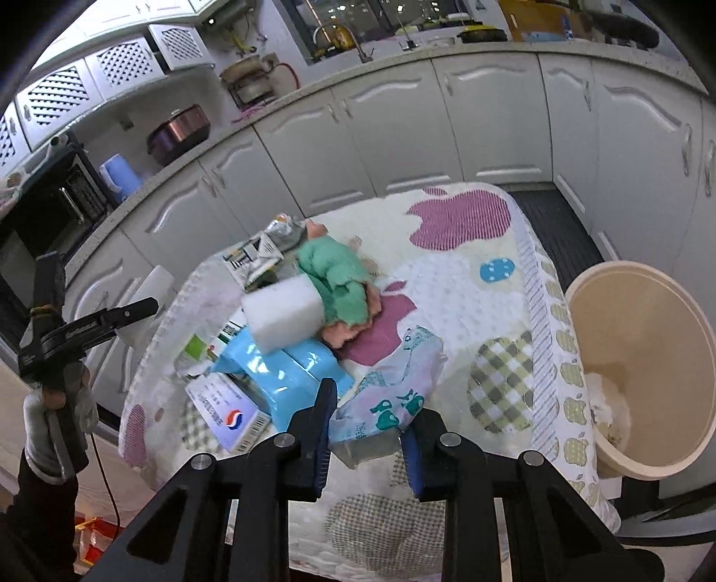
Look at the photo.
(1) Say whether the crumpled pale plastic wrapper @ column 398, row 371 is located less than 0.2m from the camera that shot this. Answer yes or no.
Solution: Yes.
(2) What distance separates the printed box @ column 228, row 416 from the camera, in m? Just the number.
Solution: 0.201
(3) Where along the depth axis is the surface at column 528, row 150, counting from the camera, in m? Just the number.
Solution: 0.912
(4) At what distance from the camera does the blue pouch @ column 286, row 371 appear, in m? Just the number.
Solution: 0.195
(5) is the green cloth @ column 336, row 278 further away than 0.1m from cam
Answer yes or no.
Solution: Yes.
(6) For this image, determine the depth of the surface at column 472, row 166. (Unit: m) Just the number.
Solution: 1.079
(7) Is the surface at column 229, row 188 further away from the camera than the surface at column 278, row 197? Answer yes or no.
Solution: No.
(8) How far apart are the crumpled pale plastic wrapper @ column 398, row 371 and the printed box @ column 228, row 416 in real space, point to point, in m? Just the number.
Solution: 0.170
